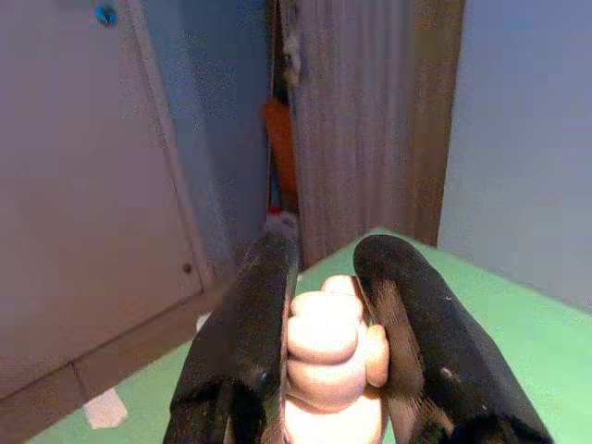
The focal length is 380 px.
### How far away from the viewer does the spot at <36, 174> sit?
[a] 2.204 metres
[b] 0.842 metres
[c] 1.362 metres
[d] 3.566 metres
[b]

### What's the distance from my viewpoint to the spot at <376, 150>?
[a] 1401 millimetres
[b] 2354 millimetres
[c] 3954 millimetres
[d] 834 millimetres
[d]

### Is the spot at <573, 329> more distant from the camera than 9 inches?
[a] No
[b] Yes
[b]

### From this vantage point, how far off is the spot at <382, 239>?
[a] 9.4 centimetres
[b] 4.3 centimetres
[a]

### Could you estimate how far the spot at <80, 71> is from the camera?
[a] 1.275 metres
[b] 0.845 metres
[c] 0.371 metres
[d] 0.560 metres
[b]

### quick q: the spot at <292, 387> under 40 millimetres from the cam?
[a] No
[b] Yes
[a]

